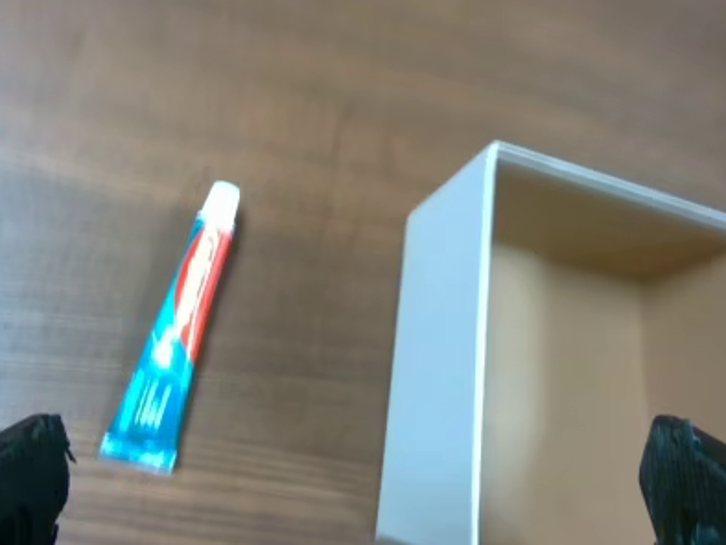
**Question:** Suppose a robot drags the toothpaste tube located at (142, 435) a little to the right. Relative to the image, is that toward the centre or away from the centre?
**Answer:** toward the centre

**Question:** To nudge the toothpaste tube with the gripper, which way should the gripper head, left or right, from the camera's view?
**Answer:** left

